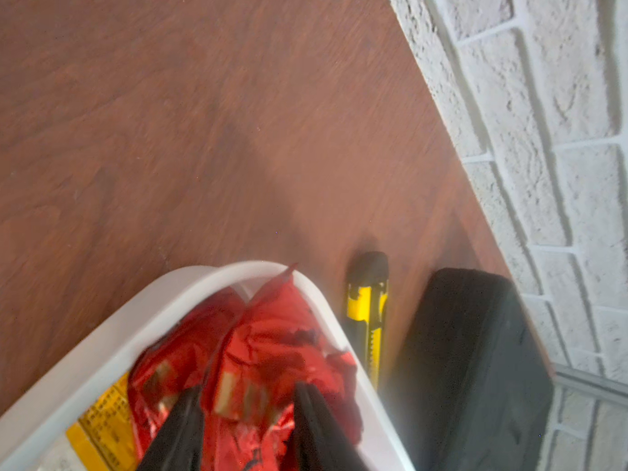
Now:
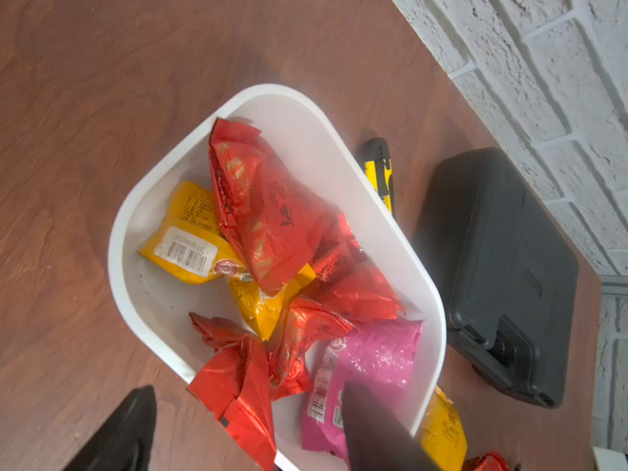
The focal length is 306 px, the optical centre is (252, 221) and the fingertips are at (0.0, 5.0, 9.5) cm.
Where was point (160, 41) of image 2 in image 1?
[89, 114]
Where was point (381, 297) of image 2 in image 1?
out of view
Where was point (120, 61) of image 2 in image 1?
[10, 146]
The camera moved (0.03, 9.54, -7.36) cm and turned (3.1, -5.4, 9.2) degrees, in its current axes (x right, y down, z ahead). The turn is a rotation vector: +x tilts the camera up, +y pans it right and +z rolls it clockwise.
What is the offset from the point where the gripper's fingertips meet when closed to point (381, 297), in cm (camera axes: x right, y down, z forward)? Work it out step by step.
In image 1: out of view, so can't triangulate
Depth by eye ≈ 20.4 cm
Right of the camera ≈ 8.6 cm
Down from the camera ≈ 4.8 cm
From the fingertips = (right, down, depth) - fingertips = (8.6, 4.8, 20.4) - (0.0, 5.0, 9.5) = (8.6, -0.2, 10.9) cm
Is that point where the fingertips would close? no
